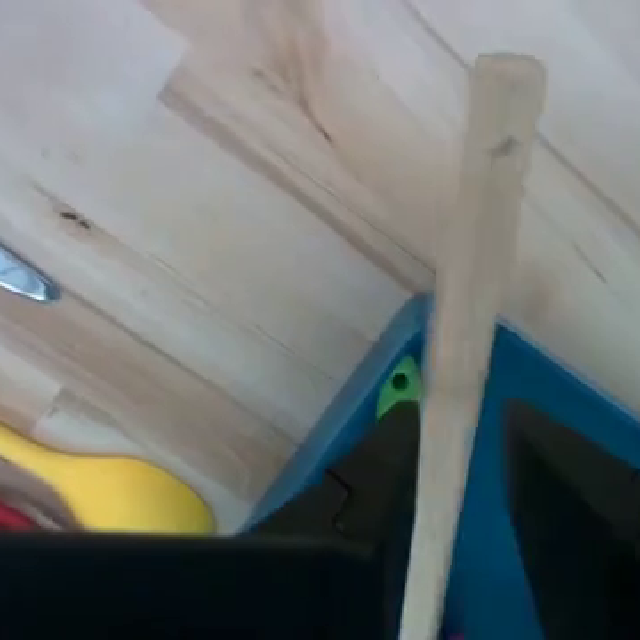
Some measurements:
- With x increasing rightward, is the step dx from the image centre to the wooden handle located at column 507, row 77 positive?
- yes
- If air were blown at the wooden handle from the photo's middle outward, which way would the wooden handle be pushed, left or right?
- right
